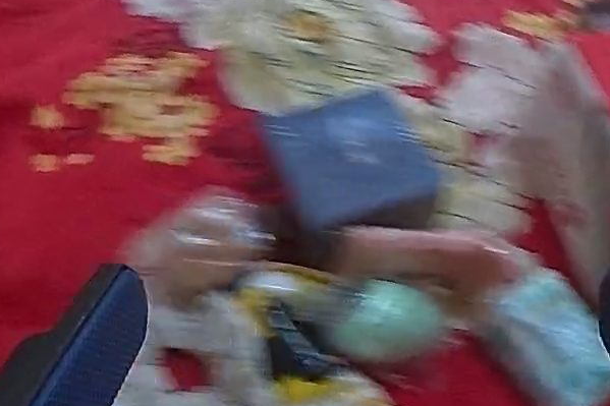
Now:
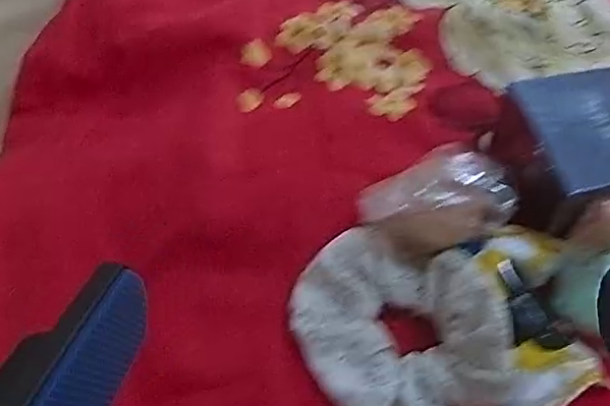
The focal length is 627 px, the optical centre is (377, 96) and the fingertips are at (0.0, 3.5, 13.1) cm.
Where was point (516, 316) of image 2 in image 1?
[277, 352]
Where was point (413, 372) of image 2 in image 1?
out of view
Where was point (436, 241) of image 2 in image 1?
[197, 284]
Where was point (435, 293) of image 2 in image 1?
[197, 334]
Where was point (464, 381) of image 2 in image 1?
out of view
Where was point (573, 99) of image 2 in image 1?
[331, 127]
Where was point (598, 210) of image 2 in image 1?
[356, 239]
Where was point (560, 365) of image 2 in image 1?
[334, 396]
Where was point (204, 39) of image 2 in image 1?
[4, 107]
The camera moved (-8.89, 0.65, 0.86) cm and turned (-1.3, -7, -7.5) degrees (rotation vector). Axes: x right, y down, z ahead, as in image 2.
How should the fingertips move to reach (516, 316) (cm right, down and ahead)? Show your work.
Same point in image 1: (277, 352)
Lens distortion: too large to triangulate
Depth by eye ~ 26.6 cm
Right of the camera ~ 6.3 cm
Down from the camera ~ 10.0 cm
From the fingertips = (right, down, depth) - fingertips = (6.3, 10.0, 26.6) - (0.0, 3.5, 13.1) = (6.3, 6.5, 13.5) cm
Would the fingertips close on that exact spot? no
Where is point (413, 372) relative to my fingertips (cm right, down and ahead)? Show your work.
Same point in image 1: out of view, so can't triangulate
Depth by eye ~ 25.8 cm
Right of the camera ~ 1.6 cm
Down from the camera ~ 12.3 cm
From the fingertips = (right, down, depth) - fingertips = (1.6, 12.3, 25.8) - (0.0, 3.5, 13.1) = (1.6, 8.8, 12.7) cm
Would the fingertips close on that exact spot? no
